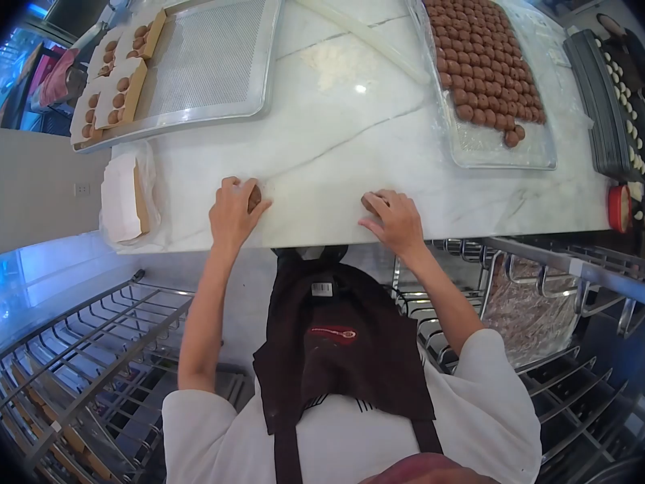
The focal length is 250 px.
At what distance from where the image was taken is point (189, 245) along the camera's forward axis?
51.4 cm

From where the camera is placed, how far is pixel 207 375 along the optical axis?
1.108 ft

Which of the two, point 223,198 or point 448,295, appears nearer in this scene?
point 448,295

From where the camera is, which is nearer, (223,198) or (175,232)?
(223,198)

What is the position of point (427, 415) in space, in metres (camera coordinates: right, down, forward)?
(0.107, 0.178, 0.192)

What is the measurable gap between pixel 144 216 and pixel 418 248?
1.787 ft

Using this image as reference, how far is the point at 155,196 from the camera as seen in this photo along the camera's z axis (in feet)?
1.47

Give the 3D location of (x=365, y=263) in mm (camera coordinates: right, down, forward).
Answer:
(236, 116, 1356)

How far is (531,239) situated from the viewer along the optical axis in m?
0.91

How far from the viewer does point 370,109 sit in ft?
1.50

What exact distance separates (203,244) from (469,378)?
1.842 ft

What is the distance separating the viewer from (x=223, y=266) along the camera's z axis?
1.282 feet

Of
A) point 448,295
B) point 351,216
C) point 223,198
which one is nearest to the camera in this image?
point 448,295

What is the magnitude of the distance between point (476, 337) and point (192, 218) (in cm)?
60.0

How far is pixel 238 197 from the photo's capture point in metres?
0.43

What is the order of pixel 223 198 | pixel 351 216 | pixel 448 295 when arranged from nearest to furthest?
pixel 448 295 < pixel 223 198 < pixel 351 216

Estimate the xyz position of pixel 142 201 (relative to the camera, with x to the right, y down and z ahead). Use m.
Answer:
(-0.372, -0.083, 0.408)

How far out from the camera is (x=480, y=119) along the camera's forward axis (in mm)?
437

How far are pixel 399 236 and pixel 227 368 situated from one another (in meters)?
0.57

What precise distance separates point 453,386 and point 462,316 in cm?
16.6

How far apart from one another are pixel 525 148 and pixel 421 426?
2.203 ft

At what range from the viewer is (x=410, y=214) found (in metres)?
0.42

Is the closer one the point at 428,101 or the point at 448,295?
the point at 448,295
